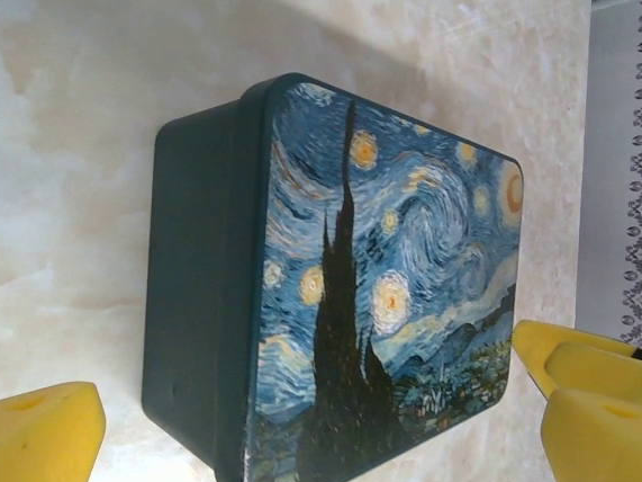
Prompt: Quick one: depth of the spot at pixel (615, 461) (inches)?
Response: 2.9 in

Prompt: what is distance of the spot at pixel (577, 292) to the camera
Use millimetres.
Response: 628 mm

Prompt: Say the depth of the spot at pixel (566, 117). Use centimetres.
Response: 50.2 cm

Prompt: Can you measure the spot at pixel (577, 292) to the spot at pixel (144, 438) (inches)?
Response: 24.8 in

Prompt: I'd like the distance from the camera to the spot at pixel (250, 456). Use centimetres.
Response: 11.9 cm

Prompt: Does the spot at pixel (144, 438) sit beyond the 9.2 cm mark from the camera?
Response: yes

